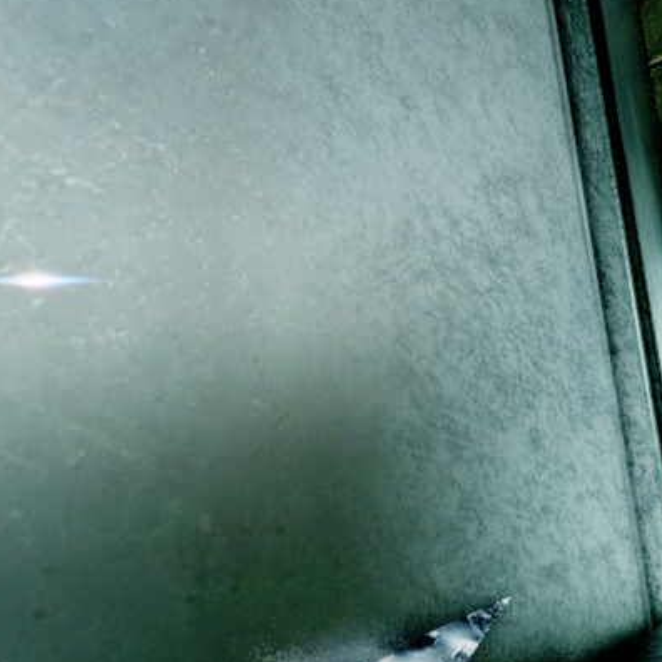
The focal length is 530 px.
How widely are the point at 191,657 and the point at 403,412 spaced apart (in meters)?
0.51

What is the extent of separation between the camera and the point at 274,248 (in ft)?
2.82

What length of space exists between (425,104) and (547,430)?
0.73m

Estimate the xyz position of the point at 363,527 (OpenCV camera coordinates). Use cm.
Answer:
(5, 33, 92)

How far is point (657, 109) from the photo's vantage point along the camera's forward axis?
3007mm

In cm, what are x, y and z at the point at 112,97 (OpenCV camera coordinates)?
(-31, -33, 72)

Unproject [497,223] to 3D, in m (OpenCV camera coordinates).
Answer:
(0.35, -0.23, 1.18)

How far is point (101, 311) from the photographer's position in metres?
0.69

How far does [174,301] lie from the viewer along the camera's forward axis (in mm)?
754

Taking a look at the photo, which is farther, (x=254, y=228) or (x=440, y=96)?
(x=440, y=96)

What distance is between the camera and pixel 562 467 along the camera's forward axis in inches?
48.6

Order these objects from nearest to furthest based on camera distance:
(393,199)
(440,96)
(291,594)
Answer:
(291,594) → (393,199) → (440,96)

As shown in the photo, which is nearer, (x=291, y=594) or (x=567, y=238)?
(x=291, y=594)

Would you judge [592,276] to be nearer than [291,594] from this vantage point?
No

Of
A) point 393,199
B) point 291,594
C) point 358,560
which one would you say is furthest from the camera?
point 393,199

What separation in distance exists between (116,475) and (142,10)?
2.21 feet

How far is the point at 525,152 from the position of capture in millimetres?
1261

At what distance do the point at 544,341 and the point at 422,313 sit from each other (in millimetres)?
363

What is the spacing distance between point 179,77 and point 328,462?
650 mm

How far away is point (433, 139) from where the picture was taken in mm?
1091

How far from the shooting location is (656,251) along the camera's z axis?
1907 mm

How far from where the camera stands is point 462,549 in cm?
104

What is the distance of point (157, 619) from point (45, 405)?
32 cm
